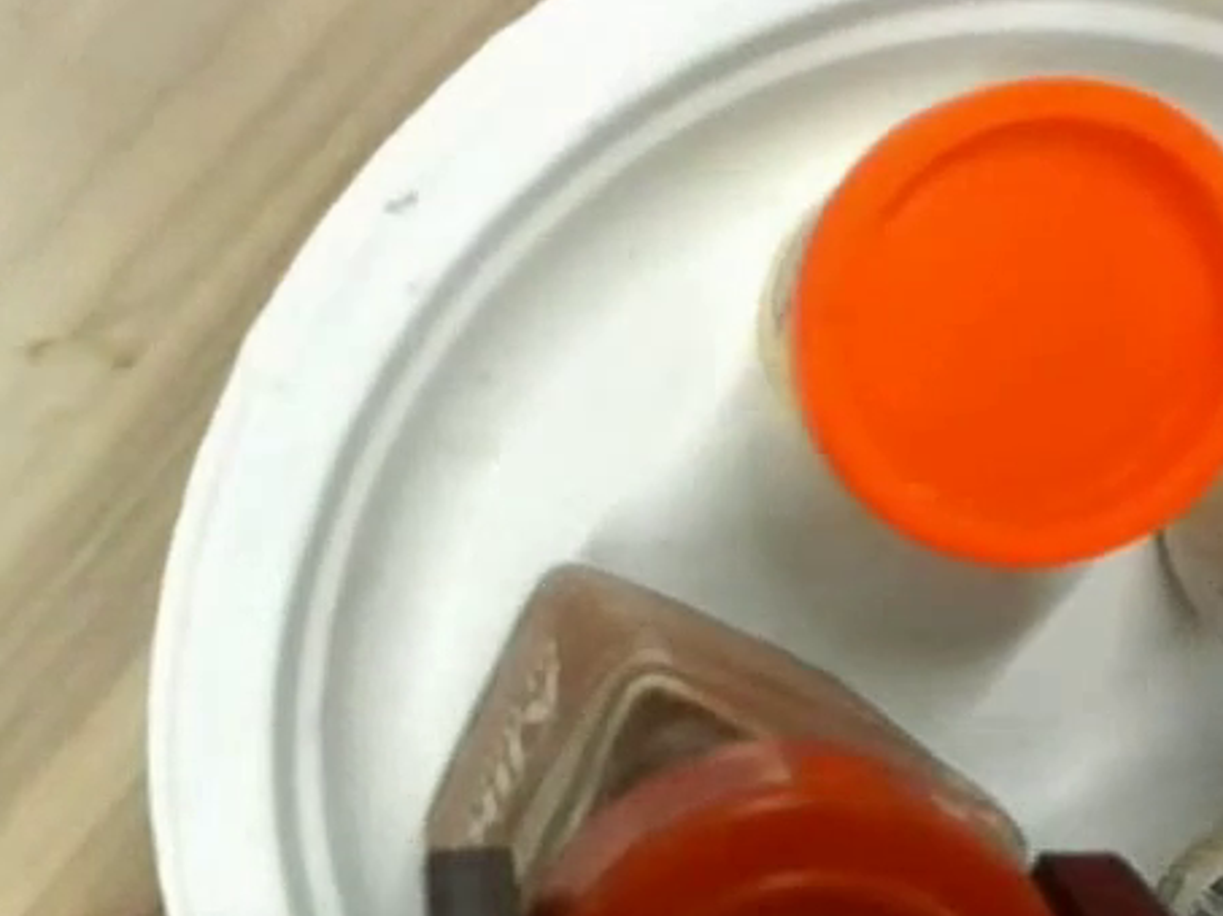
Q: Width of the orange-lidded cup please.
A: Approx. 0.051 m
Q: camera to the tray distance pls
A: Approx. 0.244 m
